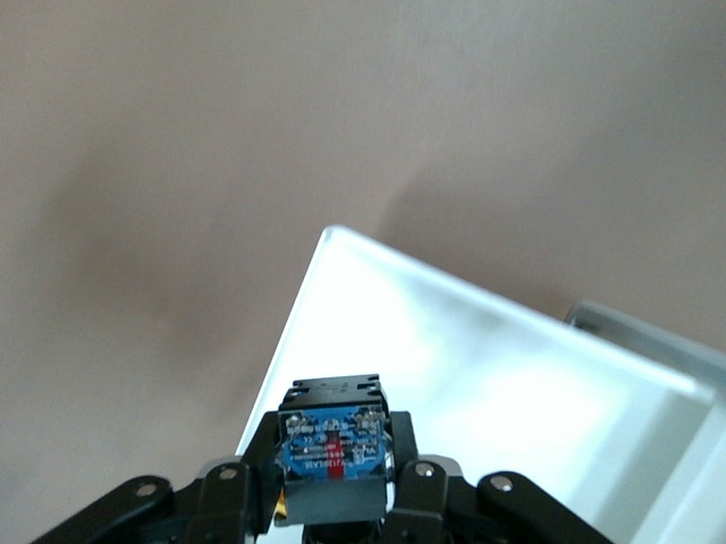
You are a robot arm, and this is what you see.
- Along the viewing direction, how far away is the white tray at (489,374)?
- 29.7 cm
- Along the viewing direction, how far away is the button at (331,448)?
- 13.4 cm
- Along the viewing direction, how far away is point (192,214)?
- 33.6 cm
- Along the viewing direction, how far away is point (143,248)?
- 34.2 cm
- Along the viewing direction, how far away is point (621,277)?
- 32.5 cm
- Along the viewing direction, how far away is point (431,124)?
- 31.6 cm
